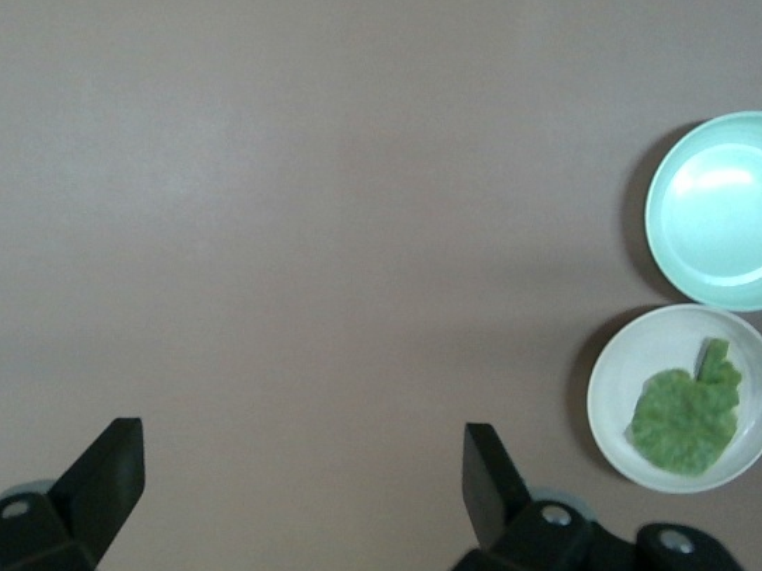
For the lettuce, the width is 0.12m.
